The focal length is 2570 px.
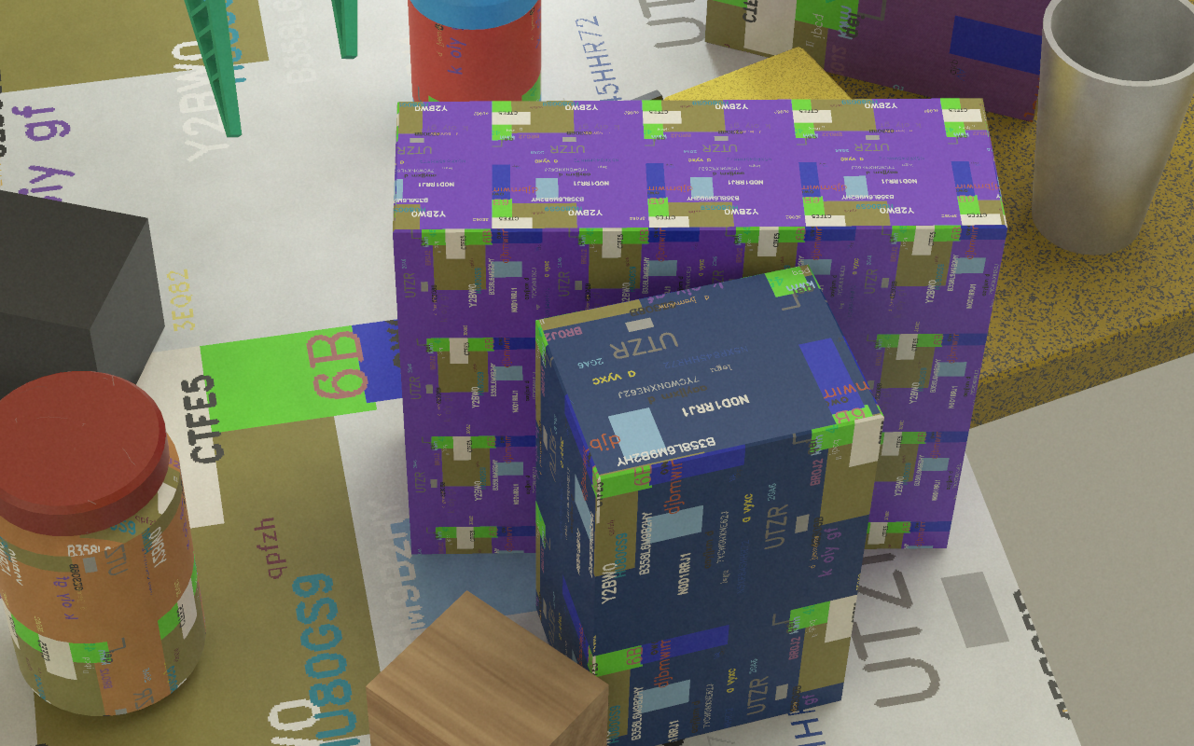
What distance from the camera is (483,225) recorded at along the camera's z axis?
0.827 m

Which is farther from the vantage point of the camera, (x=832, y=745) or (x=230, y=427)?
(x=230, y=427)

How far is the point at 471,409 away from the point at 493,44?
0.216 metres

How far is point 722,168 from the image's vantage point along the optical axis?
84.7 centimetres

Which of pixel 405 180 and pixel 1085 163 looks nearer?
pixel 405 180

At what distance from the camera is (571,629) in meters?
0.873

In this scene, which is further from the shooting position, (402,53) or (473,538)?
(402,53)

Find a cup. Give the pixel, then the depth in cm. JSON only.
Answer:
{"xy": [1107, 118], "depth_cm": 99.7}

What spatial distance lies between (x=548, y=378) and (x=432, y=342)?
0.060 meters

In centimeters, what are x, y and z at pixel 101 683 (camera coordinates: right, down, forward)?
(-16.9, 10.6, 87.8)

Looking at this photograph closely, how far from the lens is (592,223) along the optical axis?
829 mm

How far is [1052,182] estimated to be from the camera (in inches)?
40.99

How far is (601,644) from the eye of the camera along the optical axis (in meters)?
0.840

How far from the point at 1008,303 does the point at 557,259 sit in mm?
273

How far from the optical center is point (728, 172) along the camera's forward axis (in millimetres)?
846

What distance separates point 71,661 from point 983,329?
0.328m

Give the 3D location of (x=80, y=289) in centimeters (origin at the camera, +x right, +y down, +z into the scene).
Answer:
(-19.2, -3.1, 95.5)

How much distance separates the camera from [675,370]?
2.645ft
